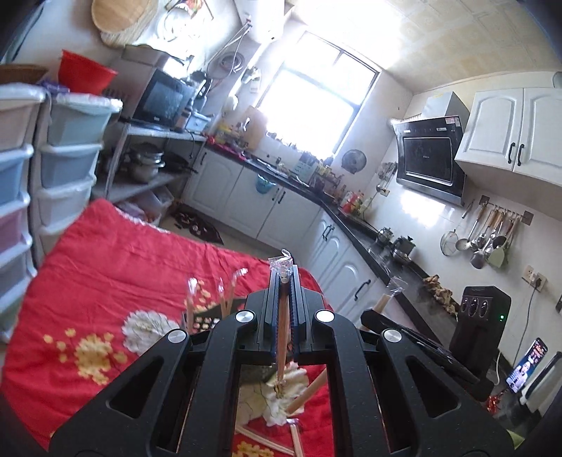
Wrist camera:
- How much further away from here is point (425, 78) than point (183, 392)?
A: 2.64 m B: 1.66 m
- B: 1.66 m
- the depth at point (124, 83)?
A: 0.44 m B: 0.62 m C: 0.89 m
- B: 0.62 m
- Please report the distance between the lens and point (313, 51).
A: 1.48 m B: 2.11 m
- B: 2.11 m
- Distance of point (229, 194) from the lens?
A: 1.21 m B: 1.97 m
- B: 1.97 m
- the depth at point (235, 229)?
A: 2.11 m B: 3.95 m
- A: 2.11 m
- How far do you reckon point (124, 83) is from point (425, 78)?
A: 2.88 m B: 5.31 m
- A: 2.88 m
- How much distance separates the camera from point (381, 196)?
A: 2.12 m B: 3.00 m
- A: 2.12 m
